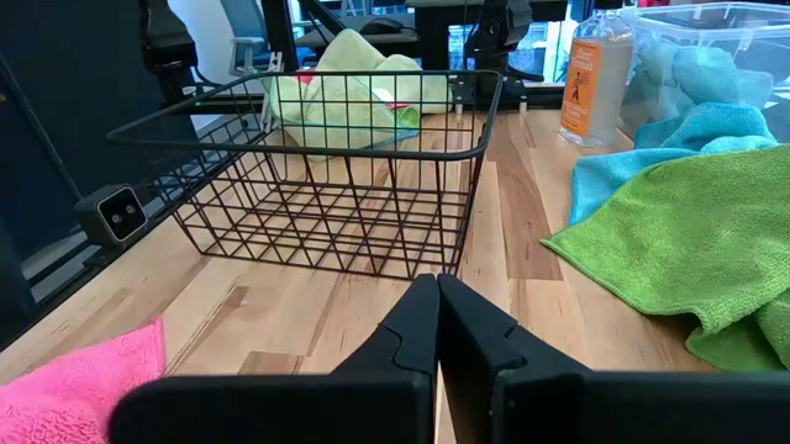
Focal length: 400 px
Quick question: the lime green towel seen at (681, 244) or the pink towel seen at (58, 400), which is closer to the gripper's fingertips?
[A] the pink towel
[B] the lime green towel
A
which direction does the pink towel seen at (58, 400) need to be dragged to reach the blue towel seen at (720, 128), right or left?
[A] right
[B] left
A
To be placed on the blue towel seen at (720, 128), does the lime green towel seen at (681, 244) have to go down or up in the frame?
[A] down
[B] up
B
relative to the camera, is the pink towel seen at (58, 400) farther or closer than the blue towel seen at (720, 128)?
[A] farther
[B] closer
B
